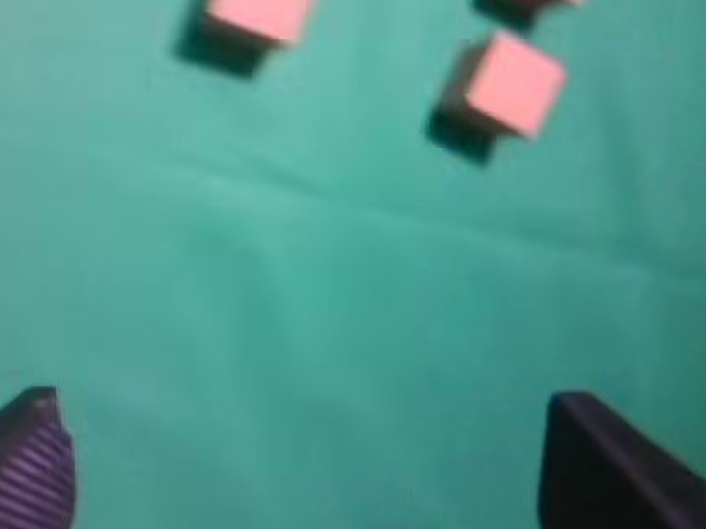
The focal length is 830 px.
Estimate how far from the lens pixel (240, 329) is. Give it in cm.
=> 30.3 centimetres
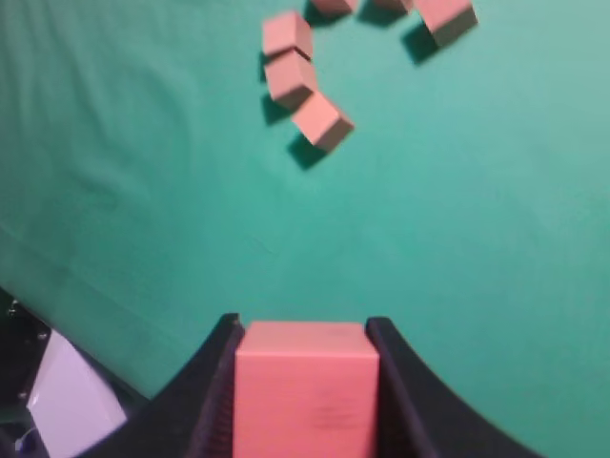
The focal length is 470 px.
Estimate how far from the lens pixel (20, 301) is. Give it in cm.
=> 57.3 centimetres
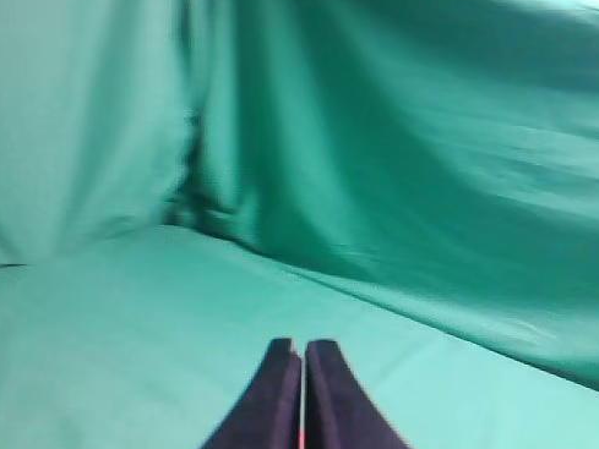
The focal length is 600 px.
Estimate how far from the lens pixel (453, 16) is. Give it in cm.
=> 76.0 centimetres
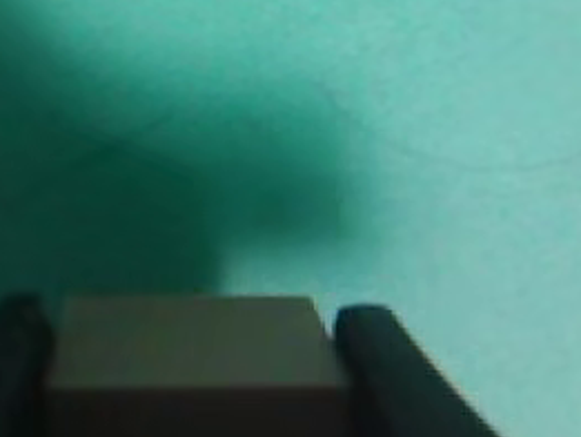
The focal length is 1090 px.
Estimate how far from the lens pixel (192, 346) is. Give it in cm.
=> 11.7 centimetres
